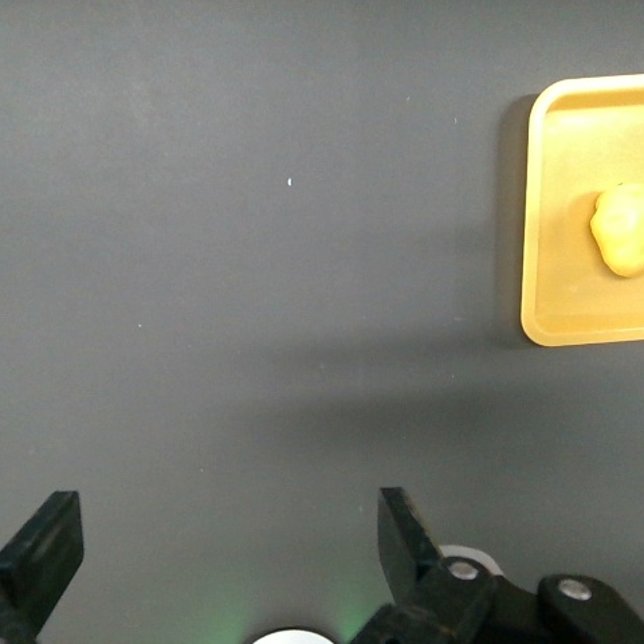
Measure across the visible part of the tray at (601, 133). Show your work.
Actual size ≈ 26.4 cm
Edges: (605, 78), (605, 341)
Size in pixels = 341 − 78 = 263 px
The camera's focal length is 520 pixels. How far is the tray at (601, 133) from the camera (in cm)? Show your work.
Depth = focal length × actual size / size in pixels = 520 × 26.4 / 263 = 52.2 cm
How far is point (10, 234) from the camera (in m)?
0.535
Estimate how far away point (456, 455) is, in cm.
60.5
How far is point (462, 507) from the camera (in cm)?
62.0
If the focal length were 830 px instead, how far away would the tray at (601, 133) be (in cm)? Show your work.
Depth = focal length × actual size / size in pixels = 830 × 26.4 / 263 = 83.3 cm
